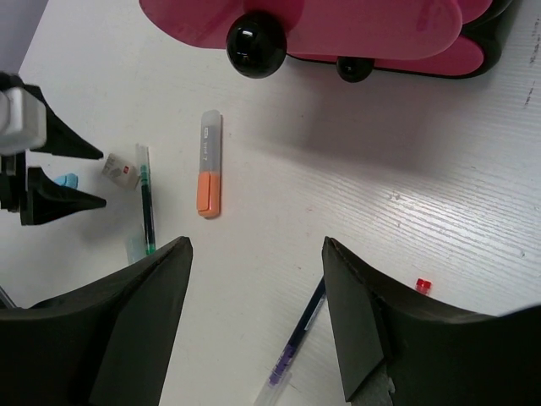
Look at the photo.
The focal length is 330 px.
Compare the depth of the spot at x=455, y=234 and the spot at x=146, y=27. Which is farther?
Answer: spot at x=146, y=27
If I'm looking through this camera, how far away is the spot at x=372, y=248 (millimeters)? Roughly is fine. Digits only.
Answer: 267
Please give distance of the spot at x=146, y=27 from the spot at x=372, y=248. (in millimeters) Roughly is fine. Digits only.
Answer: 448
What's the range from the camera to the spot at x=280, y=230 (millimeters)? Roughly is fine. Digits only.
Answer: 309
